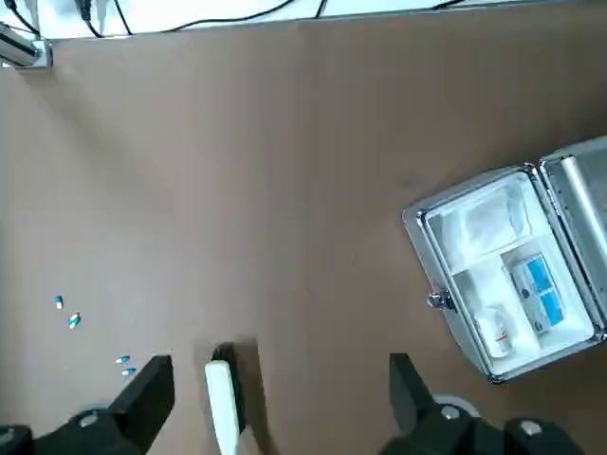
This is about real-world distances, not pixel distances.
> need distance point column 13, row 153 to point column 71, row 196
Measured in 3D, the distance from point column 13, row 153 to point column 71, row 196 is 12.5 centimetres.
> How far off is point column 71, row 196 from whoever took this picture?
The photo places point column 71, row 196 at a depth of 61.9 centimetres.
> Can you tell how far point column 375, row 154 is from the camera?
The camera is separated from point column 375, row 154 by 58.4 centimetres.
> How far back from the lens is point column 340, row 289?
In camera coordinates, point column 340, row 289 has a depth of 59.9 centimetres.
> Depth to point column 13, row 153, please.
The camera depth at point column 13, row 153 is 62.0 centimetres.
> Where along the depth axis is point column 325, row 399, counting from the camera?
Measured from the camera, point column 325, row 399 is 61.0 centimetres away.
